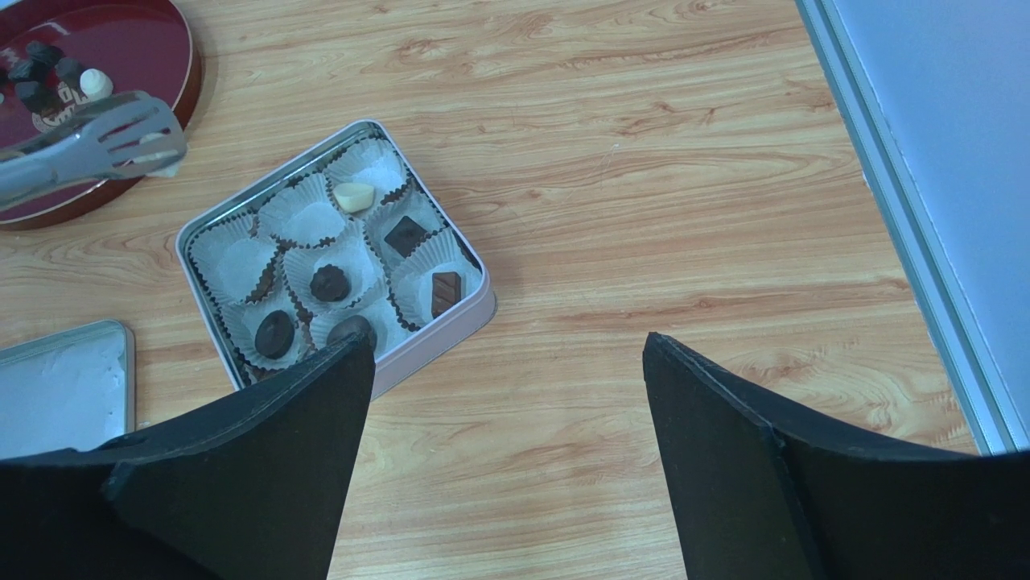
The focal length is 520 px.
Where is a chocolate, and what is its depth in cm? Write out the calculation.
Position in the image: (273, 337)
Edges: (265, 356), (286, 313)
Size in pixels = sqrt((286 - 265)^2 + (356 - 313)^2) = 48 px
Real size: about 3.5 cm
Depth = focal length * real size / size in pixels = 520 * 3.5 / 48 = 37.9 cm
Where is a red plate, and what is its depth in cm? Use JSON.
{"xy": [126, 37], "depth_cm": 55.6}
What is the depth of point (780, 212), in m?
0.404
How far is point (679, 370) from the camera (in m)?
0.117
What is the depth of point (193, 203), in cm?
46.9
